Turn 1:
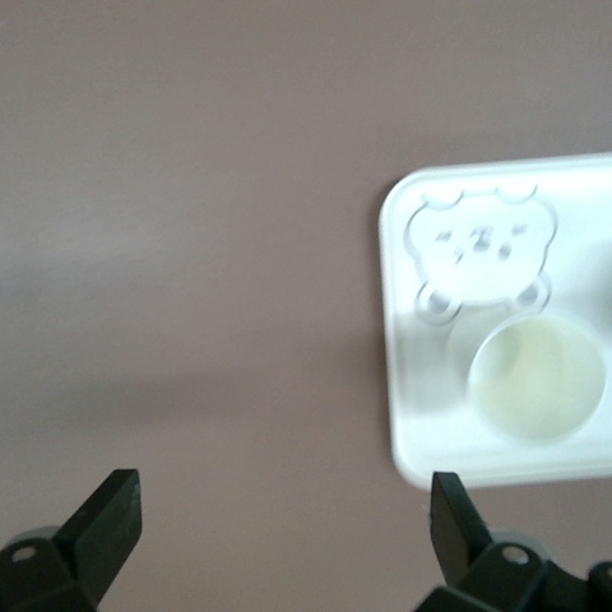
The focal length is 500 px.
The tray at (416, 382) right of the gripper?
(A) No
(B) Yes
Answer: B
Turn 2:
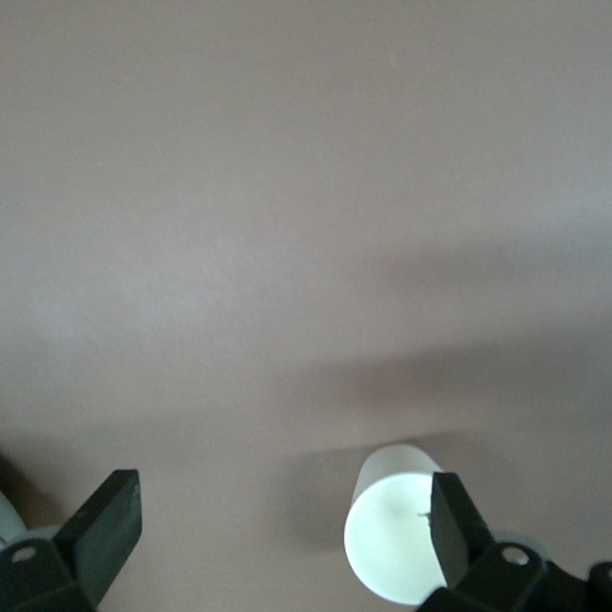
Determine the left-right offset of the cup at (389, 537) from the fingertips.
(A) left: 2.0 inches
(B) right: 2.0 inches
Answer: B
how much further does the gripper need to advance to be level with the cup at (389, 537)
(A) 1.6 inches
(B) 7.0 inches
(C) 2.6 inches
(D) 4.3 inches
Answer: D
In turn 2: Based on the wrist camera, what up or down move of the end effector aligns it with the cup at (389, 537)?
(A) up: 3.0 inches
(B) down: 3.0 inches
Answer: B
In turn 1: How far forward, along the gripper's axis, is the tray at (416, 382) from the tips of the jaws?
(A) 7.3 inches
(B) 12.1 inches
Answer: A
